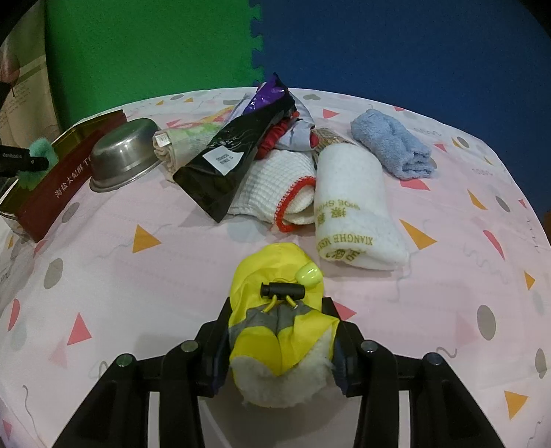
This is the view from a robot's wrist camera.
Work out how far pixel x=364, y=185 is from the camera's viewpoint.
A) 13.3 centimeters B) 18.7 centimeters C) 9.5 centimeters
A

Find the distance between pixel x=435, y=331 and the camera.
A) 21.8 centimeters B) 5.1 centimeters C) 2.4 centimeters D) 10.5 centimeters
D

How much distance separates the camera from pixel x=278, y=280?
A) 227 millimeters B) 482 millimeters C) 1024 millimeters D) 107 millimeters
D

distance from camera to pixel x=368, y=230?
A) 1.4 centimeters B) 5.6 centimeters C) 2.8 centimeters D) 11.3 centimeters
D

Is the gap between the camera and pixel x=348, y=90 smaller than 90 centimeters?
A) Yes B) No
A

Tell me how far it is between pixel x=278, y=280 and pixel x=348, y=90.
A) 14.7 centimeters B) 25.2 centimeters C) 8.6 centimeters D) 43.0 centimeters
D

